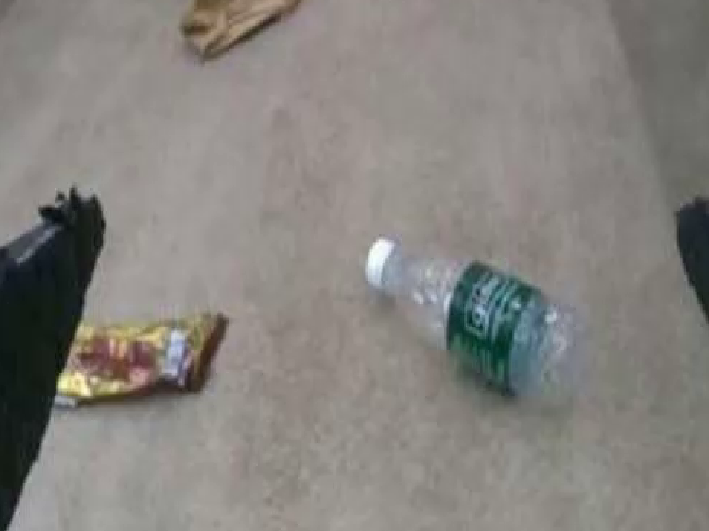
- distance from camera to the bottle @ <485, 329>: 515 millimetres
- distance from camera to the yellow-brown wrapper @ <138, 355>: 622 millimetres
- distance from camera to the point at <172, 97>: 892 millimetres
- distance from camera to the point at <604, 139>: 696 millimetres
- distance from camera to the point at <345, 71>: 854 millimetres
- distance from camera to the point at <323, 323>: 620 millimetres
